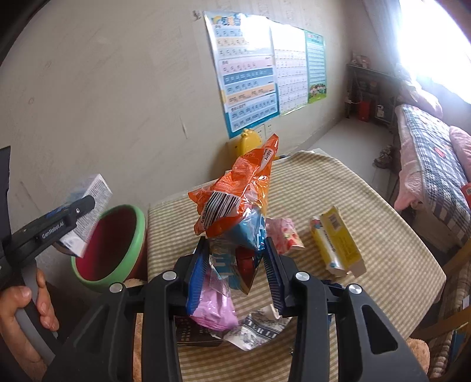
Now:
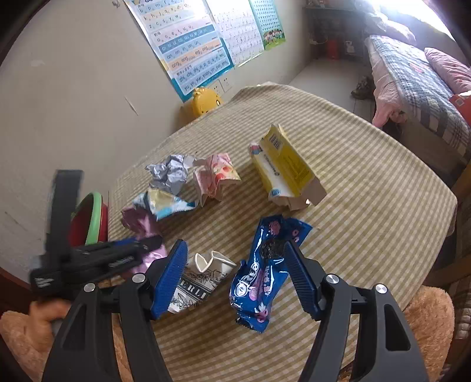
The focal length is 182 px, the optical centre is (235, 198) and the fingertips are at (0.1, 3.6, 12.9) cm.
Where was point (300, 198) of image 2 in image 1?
[346, 271]
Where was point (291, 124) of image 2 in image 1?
[339, 202]
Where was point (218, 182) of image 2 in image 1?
[290, 247]
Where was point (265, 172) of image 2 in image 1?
[325, 246]
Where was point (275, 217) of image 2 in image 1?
[326, 281]
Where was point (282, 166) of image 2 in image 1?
[336, 244]
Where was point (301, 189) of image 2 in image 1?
[349, 265]
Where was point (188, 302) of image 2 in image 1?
[260, 341]
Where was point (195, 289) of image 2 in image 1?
[264, 331]
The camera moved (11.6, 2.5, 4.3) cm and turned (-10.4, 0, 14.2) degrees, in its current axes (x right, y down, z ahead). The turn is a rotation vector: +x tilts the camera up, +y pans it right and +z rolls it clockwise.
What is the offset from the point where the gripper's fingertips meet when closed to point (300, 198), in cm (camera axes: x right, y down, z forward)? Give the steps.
In image 1: (346, 271)
Lens distortion: too large to triangulate
Depth ≈ 19.7 cm
Right of the camera ≈ 7.4 cm
Down from the camera ≈ 0.0 cm
Offset = (right, down, depth) - fingertips = (7.4, 0.0, 19.7) - (0.1, 3.6, 12.9) = (7.3, -3.6, 6.8) cm
Would closing now pinch that exact spot? no
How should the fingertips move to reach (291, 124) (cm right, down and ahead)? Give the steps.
In image 1: (339, 202)
Lens distortion: too large to triangulate
Depth ≈ 30.4 cm
Right of the camera ≈ 10.2 cm
Down from the camera ≈ -13.6 cm
Offset = (right, down, depth) - fingertips = (10.2, -13.6, 30.4) - (0.1, 3.6, 12.9) = (10.1, -17.2, 17.5) cm
Would closing now pinch that exact spot? no
